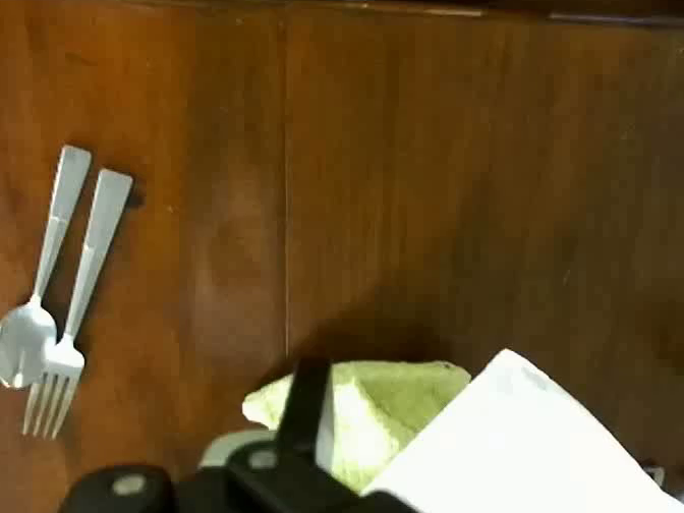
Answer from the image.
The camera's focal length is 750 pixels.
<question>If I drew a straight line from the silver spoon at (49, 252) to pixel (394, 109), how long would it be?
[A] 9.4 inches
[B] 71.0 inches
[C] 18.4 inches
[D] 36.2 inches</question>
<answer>[A]</answer>
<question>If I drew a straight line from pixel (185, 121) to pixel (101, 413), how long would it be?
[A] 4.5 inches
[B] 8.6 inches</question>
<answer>[B]</answer>
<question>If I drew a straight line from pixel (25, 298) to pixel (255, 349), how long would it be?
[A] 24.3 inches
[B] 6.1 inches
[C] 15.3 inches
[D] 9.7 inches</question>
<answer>[B]</answer>
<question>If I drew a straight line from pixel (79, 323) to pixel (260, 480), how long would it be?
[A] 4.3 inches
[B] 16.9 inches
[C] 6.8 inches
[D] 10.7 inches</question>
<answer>[B]</answer>
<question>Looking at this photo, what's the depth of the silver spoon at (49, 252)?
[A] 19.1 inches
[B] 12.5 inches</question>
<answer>[A]</answer>
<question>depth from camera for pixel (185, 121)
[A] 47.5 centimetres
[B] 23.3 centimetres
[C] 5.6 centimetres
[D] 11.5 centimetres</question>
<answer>[A]</answer>
